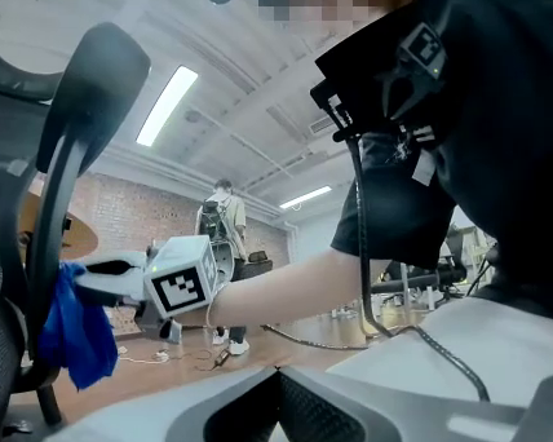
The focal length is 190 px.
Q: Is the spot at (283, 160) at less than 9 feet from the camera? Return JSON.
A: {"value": false}
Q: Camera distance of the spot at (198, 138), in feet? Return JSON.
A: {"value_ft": 10.0}
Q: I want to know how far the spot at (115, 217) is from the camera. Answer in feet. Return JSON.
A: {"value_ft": 7.8}
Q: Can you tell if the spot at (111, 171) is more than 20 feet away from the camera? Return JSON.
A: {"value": false}
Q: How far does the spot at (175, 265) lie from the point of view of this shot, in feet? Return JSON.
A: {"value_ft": 0.6}
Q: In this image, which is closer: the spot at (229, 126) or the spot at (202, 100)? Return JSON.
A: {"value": "spot at (202, 100)"}
